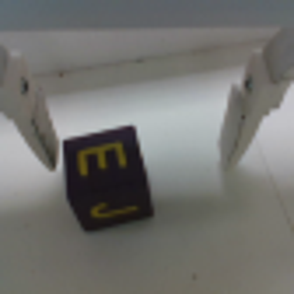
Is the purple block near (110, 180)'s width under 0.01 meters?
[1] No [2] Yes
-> [1]
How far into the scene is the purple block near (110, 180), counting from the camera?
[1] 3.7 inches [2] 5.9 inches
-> [2]
